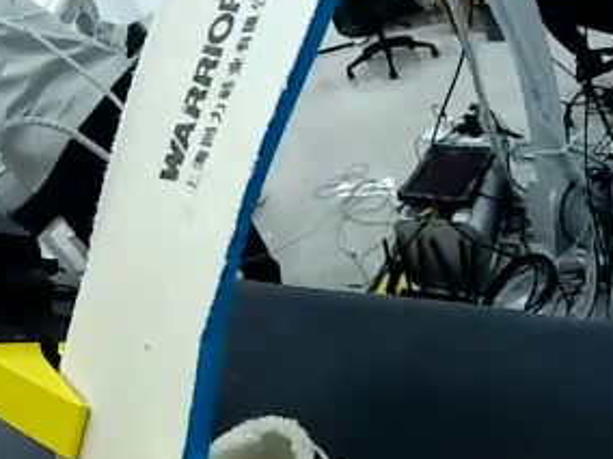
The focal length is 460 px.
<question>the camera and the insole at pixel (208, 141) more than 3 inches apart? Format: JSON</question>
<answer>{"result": true}</answer>
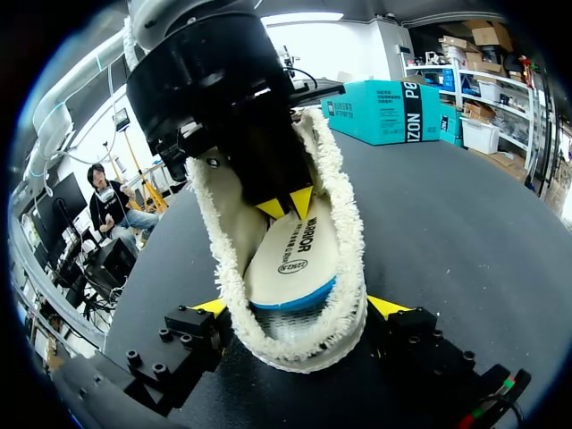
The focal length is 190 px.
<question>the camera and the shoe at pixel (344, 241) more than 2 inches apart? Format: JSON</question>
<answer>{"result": true}</answer>
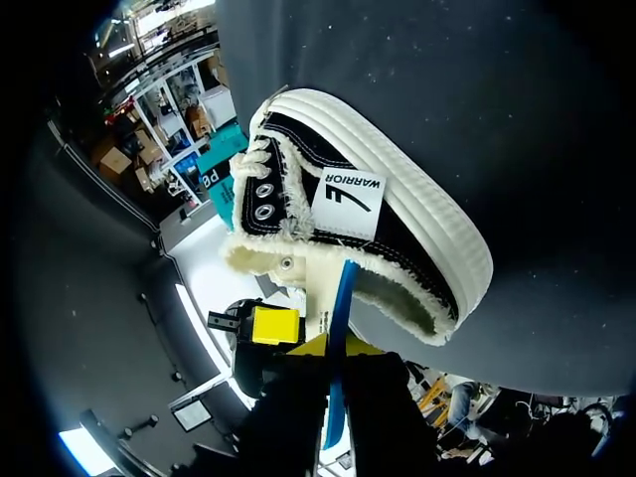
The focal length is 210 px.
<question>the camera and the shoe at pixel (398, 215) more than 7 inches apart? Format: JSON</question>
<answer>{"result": false}</answer>
